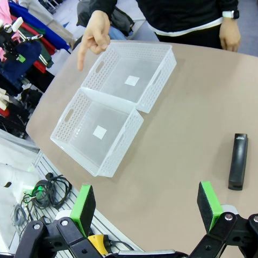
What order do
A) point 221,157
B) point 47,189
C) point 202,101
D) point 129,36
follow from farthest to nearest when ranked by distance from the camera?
1. point 129,36
2. point 47,189
3. point 202,101
4. point 221,157

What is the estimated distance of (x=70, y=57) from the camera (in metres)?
1.017

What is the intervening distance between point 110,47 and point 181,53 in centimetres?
27.8

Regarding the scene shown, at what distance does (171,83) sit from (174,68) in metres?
0.059

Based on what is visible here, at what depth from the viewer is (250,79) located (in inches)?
17.00

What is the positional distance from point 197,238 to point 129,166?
10.30 inches

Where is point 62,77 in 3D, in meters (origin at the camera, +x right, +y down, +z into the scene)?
(-0.353, -0.268, 0.961)

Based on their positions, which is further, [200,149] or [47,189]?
[47,189]

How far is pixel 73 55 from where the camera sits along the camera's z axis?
3.314 feet

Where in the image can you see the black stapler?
[238,161]

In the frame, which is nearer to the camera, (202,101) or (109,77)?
(202,101)

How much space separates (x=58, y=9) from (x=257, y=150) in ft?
20.110

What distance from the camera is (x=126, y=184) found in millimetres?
512

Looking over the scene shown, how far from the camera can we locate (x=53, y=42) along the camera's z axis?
5.572 ft

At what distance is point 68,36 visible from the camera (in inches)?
91.56

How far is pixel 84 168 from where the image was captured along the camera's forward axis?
0.617 m

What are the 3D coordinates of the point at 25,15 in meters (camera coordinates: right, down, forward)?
(-0.969, -1.040, 1.401)

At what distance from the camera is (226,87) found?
46.2 centimetres
